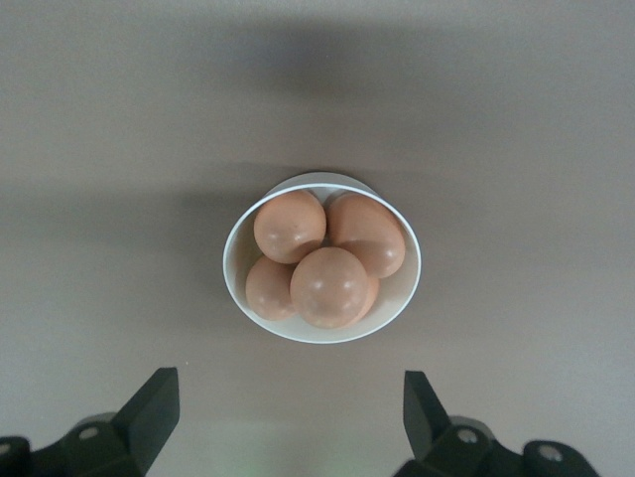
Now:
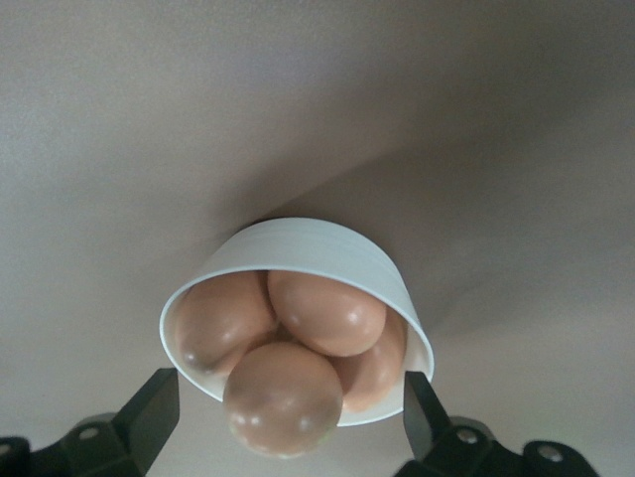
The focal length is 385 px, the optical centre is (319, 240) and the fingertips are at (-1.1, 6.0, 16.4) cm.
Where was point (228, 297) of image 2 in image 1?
[302, 202]
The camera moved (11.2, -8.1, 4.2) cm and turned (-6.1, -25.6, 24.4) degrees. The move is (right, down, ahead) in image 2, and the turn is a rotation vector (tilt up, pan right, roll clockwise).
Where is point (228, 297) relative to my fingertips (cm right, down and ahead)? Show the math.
Match in image 1: (302, 202)
Lens distortion: small
Corrected for the turn = (302, 202) rotated by (6.1, 25.6, -24.4) degrees = (453, 129)
Parallax in x = 453 − 228 = 225 px
Pixels from centre = 453 − 319 = 134 px
Depth = (focal length × move right − pixels from centre × move ahead) ÷ parallax = (385 × 11.2 − 134 × 4.2) ÷ 225 = (4312 − 562.8) ÷ 225 = 3749.2 ÷ 225 = 16.7 cm
Right of the camera = (x − centre x) × depth ÷ focal length = (228 − 319) × 16.7 ÷ 385 = -3.9 cm
Down from the camera = (y − centre y) × depth ÷ focal length = (297 − 240) × 16.7 ÷ 385 = 2.5 cm
From the fingertips = (right, down, depth) − fingertips = (-3.9, 2.5, 16.7) − (-1.1, 6.0, 16.4) = (-2.8, -3.5, 0.3) cm
If I closed now, would that point be between the fingertips? no
